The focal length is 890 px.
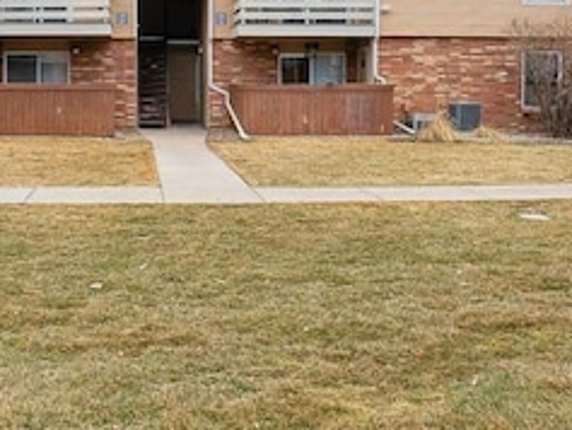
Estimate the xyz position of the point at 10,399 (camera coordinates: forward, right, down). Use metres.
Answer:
(4.47, -1.39, 0.94)

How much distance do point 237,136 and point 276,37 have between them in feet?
11.8

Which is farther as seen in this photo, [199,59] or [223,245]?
[199,59]

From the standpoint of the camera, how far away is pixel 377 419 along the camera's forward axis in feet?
14.9

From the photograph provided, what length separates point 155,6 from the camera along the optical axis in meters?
27.0

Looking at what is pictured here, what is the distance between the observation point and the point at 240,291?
696 centimetres

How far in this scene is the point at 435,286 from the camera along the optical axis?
735 centimetres

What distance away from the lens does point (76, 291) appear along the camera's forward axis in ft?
22.1

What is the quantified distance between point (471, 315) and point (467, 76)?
60.6 feet

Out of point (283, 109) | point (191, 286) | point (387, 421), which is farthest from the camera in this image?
point (283, 109)

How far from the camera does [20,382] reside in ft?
15.5

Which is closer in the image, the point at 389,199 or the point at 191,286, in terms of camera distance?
the point at 191,286

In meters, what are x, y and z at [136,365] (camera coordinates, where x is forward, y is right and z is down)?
(5.10, -0.86, 0.85)

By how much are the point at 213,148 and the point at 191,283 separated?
11.6 metres

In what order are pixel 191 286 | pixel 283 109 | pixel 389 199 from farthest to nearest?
pixel 283 109
pixel 389 199
pixel 191 286

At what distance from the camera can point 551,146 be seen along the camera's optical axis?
20.2 meters

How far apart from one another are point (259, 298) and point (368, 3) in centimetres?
1770

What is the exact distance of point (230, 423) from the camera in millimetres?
4365

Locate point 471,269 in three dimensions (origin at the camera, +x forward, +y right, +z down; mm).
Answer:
(8012, 1519, 424)

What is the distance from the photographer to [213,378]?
16.4ft

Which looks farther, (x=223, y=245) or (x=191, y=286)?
(x=223, y=245)

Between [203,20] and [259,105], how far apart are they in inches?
191

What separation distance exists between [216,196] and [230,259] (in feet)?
12.8
